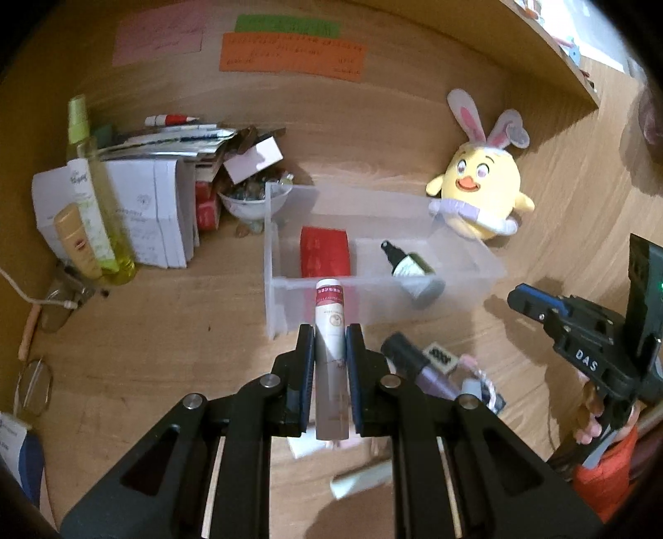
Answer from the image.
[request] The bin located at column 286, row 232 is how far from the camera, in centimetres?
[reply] I'd say 33.4 cm.
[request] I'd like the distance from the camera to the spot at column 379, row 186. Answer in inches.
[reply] That's 18.0 in.
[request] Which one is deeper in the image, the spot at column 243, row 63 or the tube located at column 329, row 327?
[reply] The spot at column 243, row 63 is farther.
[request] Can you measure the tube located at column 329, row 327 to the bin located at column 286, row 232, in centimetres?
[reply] Around 23.6 cm, point to point.
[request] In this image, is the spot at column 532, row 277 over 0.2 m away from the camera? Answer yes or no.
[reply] Yes
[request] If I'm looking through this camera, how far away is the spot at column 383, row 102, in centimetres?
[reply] 34.5 cm.
